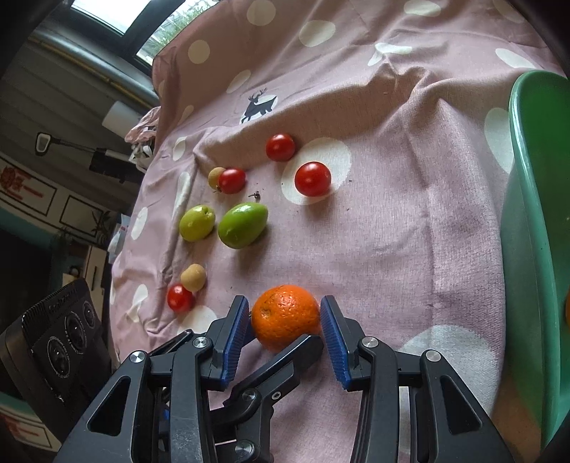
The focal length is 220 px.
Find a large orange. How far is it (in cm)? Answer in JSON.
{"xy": [285, 312], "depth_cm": 10.7}
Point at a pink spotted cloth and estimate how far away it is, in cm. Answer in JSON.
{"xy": [392, 94], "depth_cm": 13.4}
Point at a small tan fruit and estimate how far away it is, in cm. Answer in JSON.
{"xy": [192, 279], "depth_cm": 19.6}
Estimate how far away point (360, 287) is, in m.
0.13
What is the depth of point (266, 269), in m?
0.17
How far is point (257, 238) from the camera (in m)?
0.19
